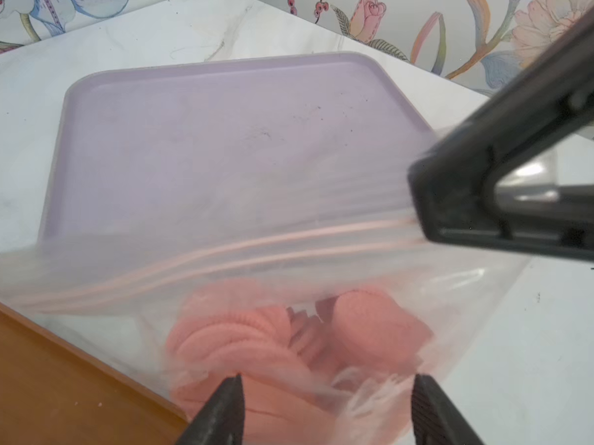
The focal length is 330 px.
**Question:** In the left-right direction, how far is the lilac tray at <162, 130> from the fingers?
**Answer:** left: 143 millimeters

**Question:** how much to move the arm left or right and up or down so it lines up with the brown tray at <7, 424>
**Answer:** left: 147 millimeters, down: 63 millimeters

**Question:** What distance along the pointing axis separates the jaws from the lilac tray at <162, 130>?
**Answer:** 220 millimeters

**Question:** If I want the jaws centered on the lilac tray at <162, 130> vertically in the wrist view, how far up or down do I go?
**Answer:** up: 15 millimeters

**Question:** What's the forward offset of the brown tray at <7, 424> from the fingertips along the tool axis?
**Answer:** 31 millimeters

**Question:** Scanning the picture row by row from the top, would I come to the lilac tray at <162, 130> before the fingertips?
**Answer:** yes

